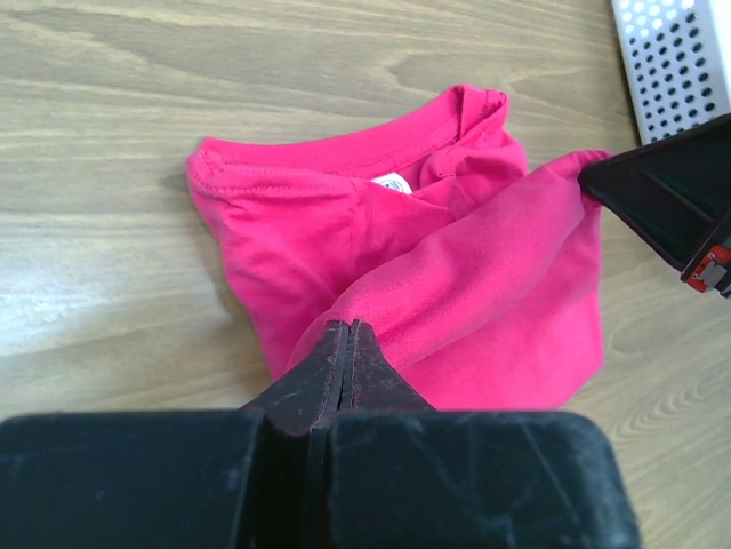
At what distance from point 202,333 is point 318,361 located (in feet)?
0.418

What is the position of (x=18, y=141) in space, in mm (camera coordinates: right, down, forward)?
(-145, -58, 183)

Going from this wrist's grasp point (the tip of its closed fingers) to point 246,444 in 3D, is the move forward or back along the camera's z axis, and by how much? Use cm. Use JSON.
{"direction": "back", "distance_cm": 11.4}

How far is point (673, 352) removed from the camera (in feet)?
1.334

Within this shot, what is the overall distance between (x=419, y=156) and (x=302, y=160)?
0.075m

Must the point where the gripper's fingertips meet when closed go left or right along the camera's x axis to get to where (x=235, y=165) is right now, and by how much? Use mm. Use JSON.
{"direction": "left", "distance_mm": 58}

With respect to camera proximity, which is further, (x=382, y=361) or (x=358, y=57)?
(x=358, y=57)

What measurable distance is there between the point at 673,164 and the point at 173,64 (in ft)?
0.781

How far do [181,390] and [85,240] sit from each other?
78 mm

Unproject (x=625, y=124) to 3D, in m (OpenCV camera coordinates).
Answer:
(0.233, -0.142, 0.401)

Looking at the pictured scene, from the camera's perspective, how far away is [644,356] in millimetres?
384

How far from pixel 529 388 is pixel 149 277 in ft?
0.667

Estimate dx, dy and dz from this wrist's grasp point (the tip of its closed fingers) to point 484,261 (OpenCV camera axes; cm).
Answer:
(5.4, -2.4, 3.6)

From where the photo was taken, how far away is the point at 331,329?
13.0 centimetres

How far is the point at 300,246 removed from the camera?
22.0cm

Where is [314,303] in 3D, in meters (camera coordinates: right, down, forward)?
(-0.026, 0.011, 0.215)

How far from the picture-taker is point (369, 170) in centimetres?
25.4

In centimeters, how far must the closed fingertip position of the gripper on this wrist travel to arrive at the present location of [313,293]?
7.0

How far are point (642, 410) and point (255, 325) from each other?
1.116 ft

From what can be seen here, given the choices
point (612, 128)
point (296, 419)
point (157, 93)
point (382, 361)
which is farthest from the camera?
point (612, 128)

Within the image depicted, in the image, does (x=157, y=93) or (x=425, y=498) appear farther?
(x=157, y=93)

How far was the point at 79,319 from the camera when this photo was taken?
18.8cm

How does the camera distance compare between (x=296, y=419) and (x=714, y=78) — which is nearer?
(x=296, y=419)

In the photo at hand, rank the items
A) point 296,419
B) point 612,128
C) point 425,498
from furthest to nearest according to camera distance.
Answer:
point 612,128 > point 296,419 > point 425,498

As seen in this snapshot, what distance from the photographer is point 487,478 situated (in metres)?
0.031

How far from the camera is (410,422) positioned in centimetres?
3.3

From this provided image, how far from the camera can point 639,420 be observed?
37.3 cm
